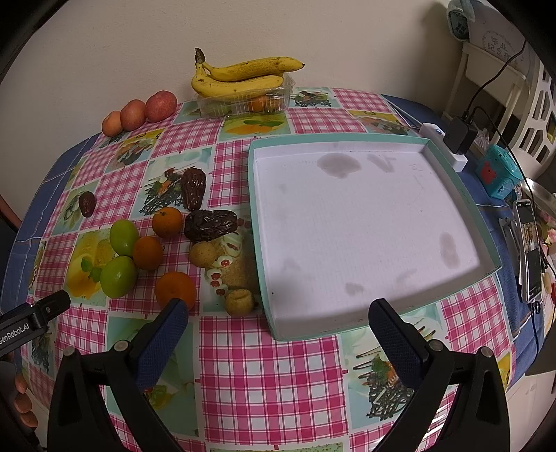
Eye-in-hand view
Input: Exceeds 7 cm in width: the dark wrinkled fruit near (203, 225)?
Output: no
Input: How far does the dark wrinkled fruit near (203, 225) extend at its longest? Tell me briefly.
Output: Around 5.4 cm long.
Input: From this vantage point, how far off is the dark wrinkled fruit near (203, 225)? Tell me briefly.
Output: Roughly 19.7 cm from the viewpoint.
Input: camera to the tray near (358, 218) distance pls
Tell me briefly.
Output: 22.1 cm, roughly.
